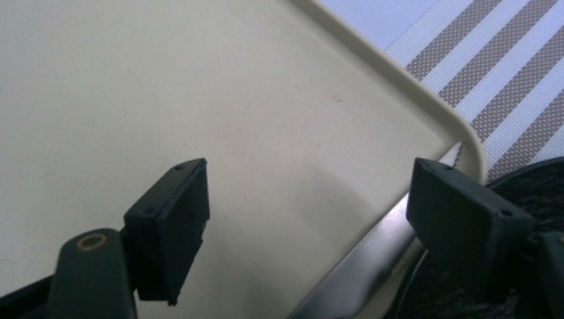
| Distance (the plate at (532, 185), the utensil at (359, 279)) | 85 millimetres |
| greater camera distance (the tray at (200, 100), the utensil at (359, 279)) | the tray |
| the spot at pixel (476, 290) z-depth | 69 millimetres |
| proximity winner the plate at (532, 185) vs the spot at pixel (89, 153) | the plate at (532, 185) |
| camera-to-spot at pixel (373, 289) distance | 134 millimetres |
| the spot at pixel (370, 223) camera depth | 142 millimetres |
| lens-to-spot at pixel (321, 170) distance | 148 millimetres |
